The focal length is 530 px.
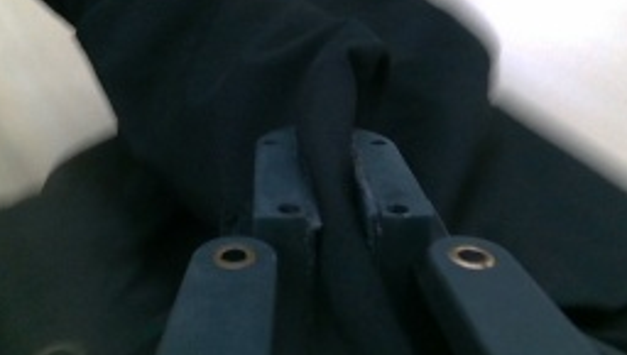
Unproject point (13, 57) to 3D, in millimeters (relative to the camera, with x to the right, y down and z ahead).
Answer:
(-209, -83, 351)

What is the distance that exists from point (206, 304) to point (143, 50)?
119mm

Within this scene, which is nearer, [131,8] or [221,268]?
[221,268]

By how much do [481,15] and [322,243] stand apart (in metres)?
0.284

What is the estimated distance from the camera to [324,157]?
9.3 centimetres

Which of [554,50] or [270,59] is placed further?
[554,50]

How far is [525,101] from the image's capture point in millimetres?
279

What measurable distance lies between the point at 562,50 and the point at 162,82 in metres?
0.236

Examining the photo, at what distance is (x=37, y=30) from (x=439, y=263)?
389 millimetres

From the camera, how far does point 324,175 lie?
91 mm

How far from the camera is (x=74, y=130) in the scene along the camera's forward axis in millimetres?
299

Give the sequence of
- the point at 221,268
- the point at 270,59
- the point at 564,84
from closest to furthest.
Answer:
1. the point at 221,268
2. the point at 270,59
3. the point at 564,84

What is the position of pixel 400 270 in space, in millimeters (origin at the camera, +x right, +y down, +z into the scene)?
(13, 14, 81)

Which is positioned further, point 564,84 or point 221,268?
point 564,84

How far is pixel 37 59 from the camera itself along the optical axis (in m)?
0.347

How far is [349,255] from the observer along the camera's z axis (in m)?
0.082

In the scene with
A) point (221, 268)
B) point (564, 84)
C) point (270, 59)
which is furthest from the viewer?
point (564, 84)

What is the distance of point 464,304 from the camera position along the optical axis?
0.203 feet

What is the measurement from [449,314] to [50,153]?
28.1 cm

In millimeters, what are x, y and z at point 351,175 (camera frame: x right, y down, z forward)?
(6, -1, 93)

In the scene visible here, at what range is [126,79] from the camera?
0.161m

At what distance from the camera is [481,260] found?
0.236 ft

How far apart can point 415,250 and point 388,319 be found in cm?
1.0
